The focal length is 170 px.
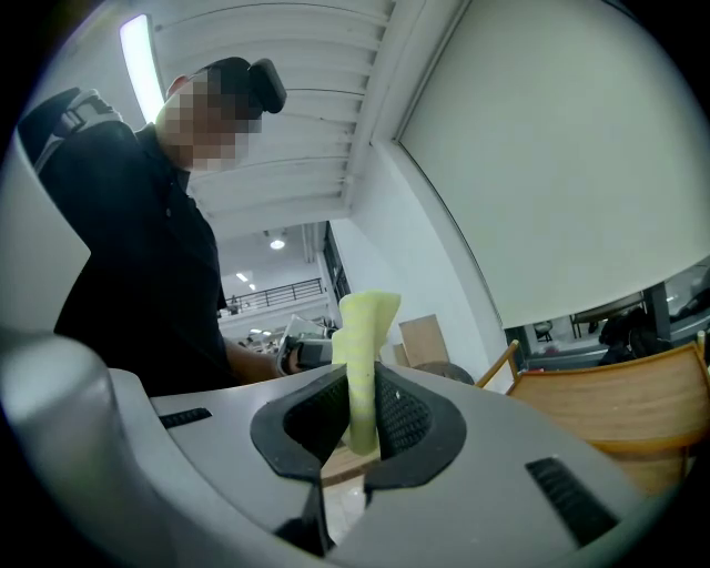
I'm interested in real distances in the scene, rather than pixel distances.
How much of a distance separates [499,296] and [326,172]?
86.18 inches

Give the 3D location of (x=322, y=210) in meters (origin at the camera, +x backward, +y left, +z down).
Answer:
(-2.188, 0.555, -1.013)

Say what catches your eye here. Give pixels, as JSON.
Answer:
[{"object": "cloth", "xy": [365, 334]}]

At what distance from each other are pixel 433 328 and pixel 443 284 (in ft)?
1.309

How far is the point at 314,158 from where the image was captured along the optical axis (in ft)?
5.276

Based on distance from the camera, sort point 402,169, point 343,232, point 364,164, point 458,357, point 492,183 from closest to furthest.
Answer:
point 492,183 → point 458,357 → point 402,169 → point 364,164 → point 343,232

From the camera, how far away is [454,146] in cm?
86.3

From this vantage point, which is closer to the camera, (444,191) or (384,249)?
(444,191)

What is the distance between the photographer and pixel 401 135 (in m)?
1.259

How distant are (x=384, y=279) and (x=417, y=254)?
0.683m

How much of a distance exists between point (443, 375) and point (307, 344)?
1.197 m

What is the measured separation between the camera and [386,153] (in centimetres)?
123.9

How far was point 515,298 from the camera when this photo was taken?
0.770 m

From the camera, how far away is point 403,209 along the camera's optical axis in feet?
4.158

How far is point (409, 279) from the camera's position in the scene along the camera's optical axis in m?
1.417

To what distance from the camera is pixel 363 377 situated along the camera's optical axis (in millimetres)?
88

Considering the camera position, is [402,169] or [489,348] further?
[402,169]

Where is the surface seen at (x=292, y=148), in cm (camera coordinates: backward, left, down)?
(-140.5, 73.3, -141.7)
